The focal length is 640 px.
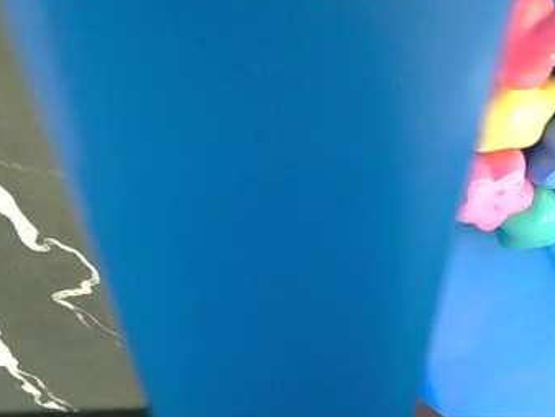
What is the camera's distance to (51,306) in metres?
0.19

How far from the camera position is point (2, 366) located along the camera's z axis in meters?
0.21

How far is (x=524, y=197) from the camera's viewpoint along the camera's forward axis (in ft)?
0.50

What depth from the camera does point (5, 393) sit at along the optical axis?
0.725ft

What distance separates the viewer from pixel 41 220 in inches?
6.76

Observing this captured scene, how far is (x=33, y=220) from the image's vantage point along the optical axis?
6.75 inches

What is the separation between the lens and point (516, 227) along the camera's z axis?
6.22 inches

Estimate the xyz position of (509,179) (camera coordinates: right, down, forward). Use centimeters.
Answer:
(5.4, -0.7, 14.6)

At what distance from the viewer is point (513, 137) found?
0.14m

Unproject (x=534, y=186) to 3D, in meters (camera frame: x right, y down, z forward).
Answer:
(0.063, -0.005, 0.153)

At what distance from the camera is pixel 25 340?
0.667ft
